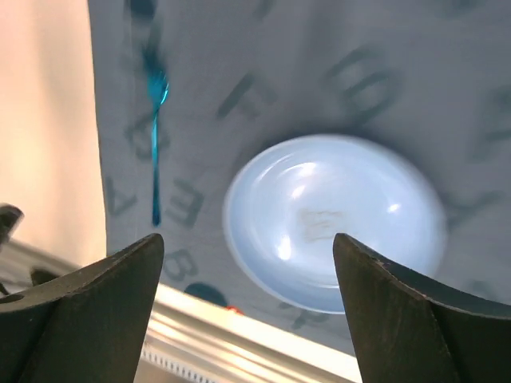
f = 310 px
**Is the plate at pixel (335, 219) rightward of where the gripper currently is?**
Yes.

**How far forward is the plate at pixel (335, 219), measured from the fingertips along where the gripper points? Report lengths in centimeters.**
9.9cm.

